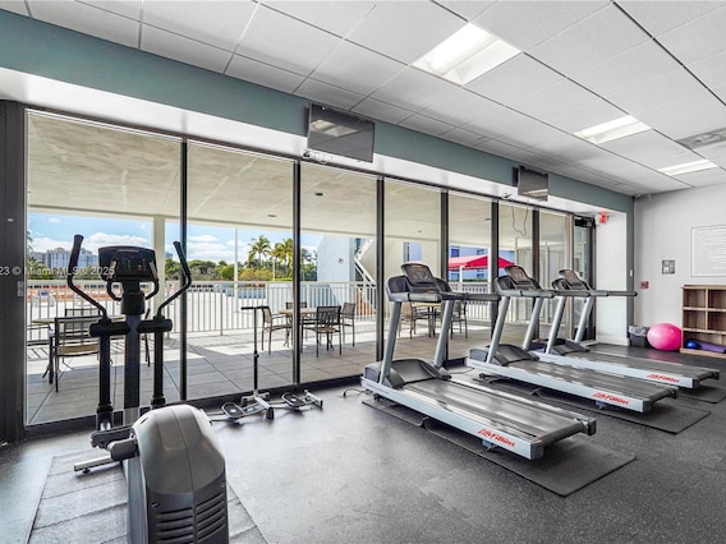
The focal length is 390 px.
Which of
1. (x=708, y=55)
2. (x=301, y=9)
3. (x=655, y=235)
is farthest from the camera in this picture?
(x=655, y=235)

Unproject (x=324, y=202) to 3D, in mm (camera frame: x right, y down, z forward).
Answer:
(-758, -1350, 7545)

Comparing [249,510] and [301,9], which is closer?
[249,510]

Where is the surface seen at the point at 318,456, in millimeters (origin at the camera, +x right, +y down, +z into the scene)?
(-315, 1314, 2774)

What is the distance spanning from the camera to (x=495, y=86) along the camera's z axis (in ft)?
11.5

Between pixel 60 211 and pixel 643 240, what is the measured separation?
39.1 ft

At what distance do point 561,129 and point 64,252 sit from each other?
5604mm

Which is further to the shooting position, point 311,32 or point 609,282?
point 609,282

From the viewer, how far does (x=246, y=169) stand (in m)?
5.48

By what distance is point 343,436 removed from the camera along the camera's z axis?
10.3 ft

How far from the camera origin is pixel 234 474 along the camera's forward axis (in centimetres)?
251

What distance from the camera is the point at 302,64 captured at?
3133mm

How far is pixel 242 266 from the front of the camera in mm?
8131

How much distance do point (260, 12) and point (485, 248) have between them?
38.9 feet

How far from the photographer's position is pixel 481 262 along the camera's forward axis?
10.1m

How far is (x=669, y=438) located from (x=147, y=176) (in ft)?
22.9

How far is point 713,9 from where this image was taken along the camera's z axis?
8.25 feet

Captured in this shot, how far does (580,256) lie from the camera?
8.12 m

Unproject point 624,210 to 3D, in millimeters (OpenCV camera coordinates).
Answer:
(5020, -1193, 7531)

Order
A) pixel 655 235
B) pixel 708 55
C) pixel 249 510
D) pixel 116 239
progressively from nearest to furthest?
pixel 249 510, pixel 708 55, pixel 116 239, pixel 655 235

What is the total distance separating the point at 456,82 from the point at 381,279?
2496 millimetres

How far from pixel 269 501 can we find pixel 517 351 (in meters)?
3.83
